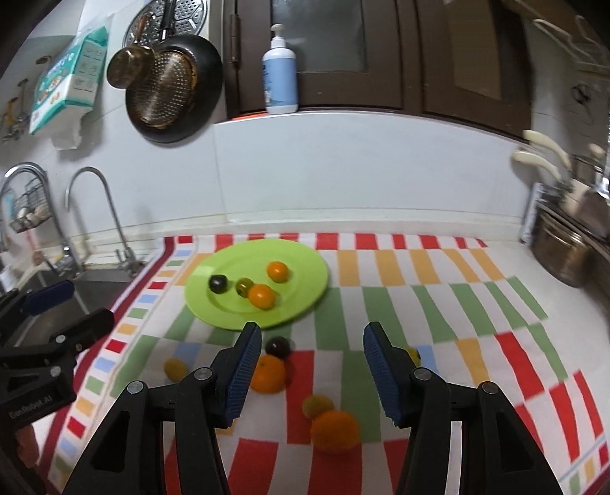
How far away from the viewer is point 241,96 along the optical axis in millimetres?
419

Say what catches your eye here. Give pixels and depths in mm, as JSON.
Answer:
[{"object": "green plate", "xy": [309, 294], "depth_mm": 315}]

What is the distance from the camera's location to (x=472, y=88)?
361 mm

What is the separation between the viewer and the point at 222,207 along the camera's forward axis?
47.1 centimetres

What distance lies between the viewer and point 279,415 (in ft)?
0.606

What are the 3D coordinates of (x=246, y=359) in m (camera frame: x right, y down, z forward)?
(-0.024, 0.045, 0.088)

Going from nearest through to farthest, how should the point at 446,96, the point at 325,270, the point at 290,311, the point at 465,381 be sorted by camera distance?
the point at 465,381 < the point at 290,311 < the point at 325,270 < the point at 446,96

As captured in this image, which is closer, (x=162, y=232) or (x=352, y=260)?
(x=352, y=260)

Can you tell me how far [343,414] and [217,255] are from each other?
0.340 meters

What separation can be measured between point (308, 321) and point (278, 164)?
282 millimetres

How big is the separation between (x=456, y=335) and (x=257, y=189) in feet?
1.346

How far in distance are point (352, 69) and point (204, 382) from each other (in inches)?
21.15

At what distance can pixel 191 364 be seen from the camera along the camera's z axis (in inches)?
9.27

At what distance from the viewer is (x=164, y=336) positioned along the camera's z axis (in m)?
0.273

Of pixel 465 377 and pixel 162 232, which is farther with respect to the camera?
pixel 162 232

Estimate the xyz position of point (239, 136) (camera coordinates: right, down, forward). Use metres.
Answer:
(-0.120, -0.204, 0.399)

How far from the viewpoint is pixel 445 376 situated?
20.0cm

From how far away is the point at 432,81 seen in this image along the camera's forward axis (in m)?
0.370
